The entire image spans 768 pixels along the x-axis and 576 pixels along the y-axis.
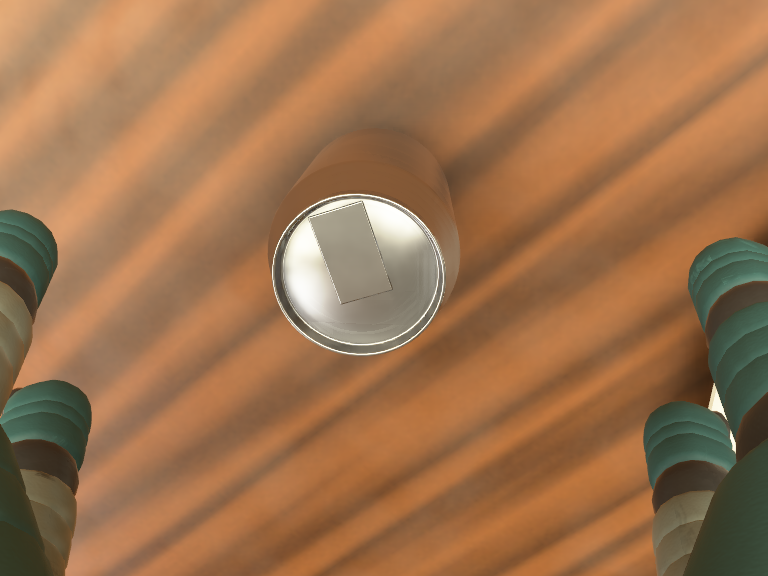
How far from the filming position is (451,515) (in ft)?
0.952

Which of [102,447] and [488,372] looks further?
[102,447]

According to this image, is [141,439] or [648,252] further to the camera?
[141,439]

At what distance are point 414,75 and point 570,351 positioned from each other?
123 mm

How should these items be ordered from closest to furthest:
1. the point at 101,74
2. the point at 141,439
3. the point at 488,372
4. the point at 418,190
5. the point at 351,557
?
1. the point at 418,190
2. the point at 101,74
3. the point at 488,372
4. the point at 141,439
5. the point at 351,557

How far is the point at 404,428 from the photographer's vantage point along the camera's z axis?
274mm

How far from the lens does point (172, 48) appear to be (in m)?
0.220

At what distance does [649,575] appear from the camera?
0.298 m

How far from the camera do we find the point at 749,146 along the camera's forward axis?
22.3 cm

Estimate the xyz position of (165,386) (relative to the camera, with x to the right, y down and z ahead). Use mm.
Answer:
(-93, 42, 271)

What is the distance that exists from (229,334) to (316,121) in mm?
93

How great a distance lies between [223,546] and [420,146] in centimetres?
21.2

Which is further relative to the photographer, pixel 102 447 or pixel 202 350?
pixel 102 447

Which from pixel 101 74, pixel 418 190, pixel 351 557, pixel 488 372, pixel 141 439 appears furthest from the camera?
pixel 351 557

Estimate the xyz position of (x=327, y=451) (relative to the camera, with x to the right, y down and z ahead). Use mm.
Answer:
(-25, 72, 280)

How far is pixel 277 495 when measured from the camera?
0.290m

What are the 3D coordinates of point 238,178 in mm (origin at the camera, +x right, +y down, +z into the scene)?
(-54, -40, 236)

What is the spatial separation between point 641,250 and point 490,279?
0.186 ft

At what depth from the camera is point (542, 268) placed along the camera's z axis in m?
0.244

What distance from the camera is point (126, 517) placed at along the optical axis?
0.982ft

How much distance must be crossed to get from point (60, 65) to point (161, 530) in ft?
0.680

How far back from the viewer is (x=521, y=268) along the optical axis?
24.4cm

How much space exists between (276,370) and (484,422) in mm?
90
